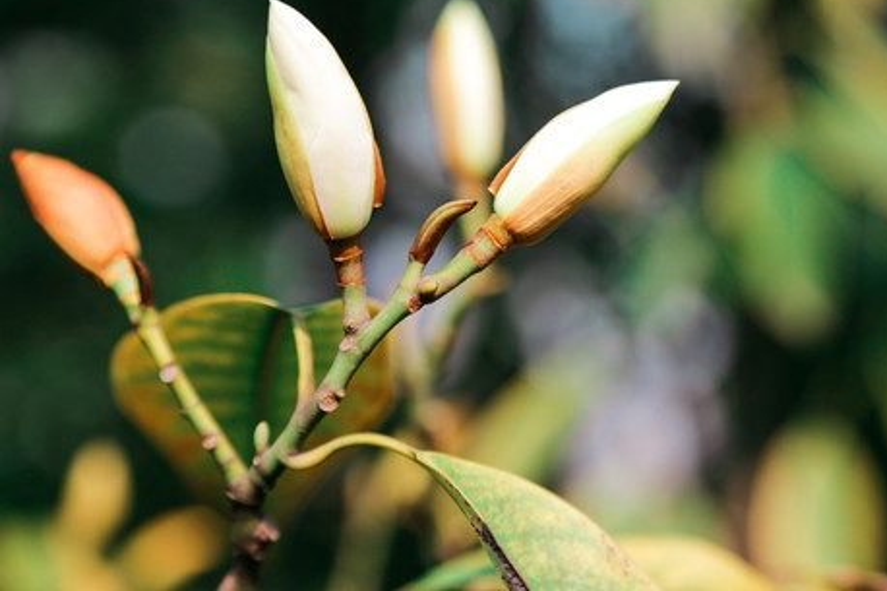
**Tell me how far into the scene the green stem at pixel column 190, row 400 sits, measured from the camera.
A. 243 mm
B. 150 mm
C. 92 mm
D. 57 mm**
A. 243 mm

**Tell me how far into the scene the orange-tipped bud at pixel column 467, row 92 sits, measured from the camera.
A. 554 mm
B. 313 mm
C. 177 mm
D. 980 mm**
B. 313 mm

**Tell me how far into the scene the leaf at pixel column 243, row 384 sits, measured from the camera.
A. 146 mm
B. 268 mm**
B. 268 mm

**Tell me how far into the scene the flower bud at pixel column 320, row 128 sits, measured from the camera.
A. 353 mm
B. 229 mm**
B. 229 mm

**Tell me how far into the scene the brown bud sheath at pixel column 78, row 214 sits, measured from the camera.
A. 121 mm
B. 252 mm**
B. 252 mm

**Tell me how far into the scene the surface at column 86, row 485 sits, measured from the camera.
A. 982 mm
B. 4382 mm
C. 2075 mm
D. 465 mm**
D. 465 mm

